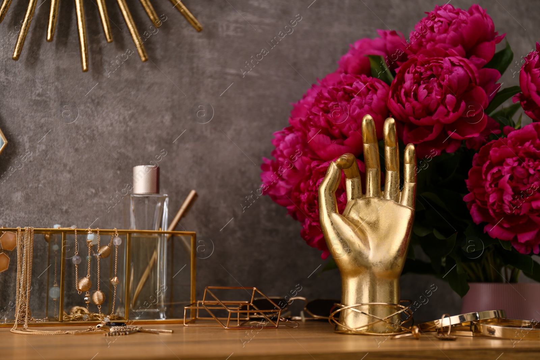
How far is the gold stick @ <170, 227> from where the picture was taken? Measure in centimeters. Just the number.
=> 73.3
depth from camera for the gold hand sculpture
Measure in centimeters. Just the number.
=> 61.3
Compute the norm of the vector from the gold stick @ <170, 227> to the gold hand sculpture @ <370, 228>. Measure in centimeters. Just the number.
=> 23.4
